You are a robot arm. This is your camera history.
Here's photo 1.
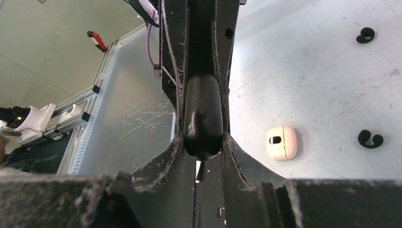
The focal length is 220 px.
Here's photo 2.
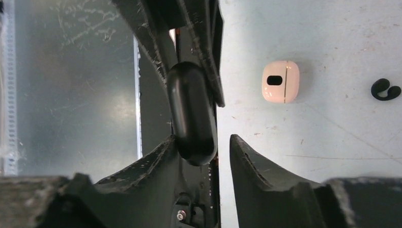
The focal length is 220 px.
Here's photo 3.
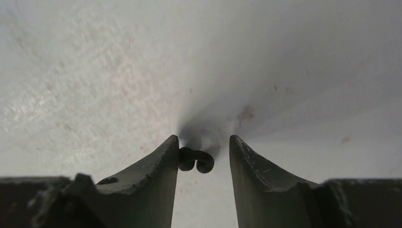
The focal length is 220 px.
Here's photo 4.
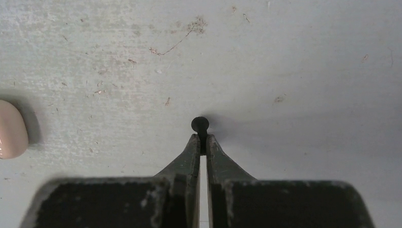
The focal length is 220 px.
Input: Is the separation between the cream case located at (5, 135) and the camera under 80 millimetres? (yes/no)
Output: no
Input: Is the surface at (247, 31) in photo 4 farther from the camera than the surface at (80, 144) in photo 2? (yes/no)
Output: no
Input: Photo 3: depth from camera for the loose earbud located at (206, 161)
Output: 156 millimetres
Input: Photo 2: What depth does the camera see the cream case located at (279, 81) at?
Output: 268 millimetres
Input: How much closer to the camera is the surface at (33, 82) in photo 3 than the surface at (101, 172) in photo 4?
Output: 60 millimetres
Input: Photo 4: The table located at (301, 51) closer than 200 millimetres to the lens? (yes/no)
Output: yes
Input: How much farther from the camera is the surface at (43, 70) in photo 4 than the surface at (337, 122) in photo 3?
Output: 29 millimetres
